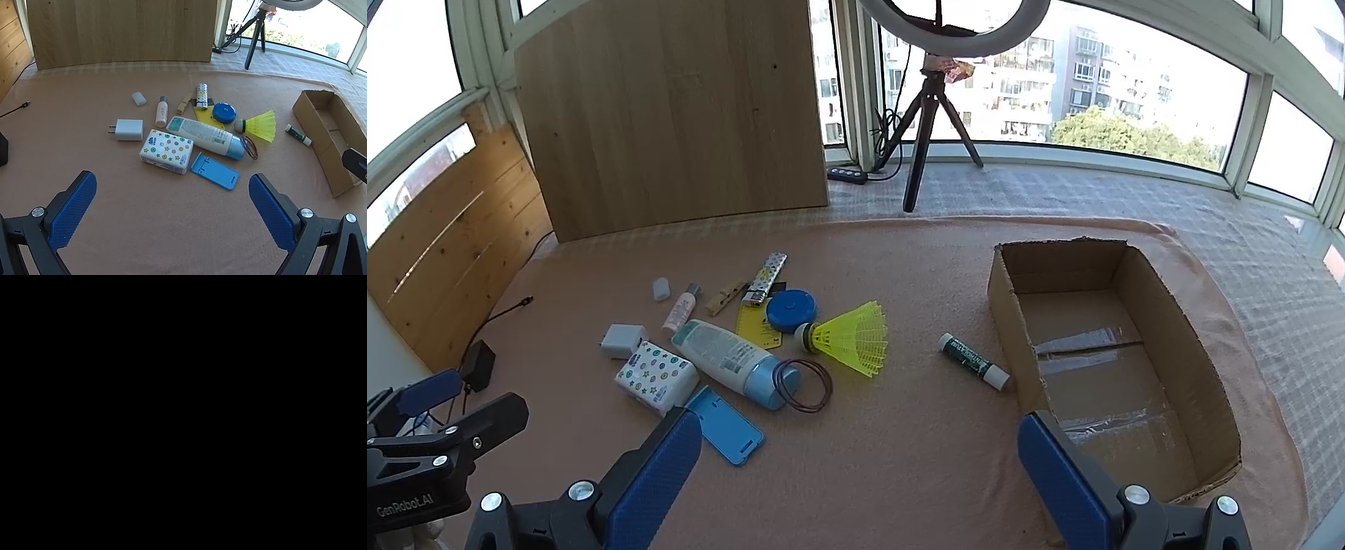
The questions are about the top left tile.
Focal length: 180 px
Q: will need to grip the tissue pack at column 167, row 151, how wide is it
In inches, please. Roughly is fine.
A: 3 inches
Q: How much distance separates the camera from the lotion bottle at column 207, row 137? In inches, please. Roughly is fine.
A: 12 inches
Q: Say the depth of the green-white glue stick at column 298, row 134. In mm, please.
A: 336 millimeters
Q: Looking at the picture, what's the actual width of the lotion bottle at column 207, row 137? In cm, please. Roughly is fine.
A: 4 centimeters
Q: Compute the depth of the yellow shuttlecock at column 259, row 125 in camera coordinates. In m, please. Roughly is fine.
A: 0.32 meters
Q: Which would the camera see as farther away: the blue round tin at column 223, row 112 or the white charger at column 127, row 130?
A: The blue round tin
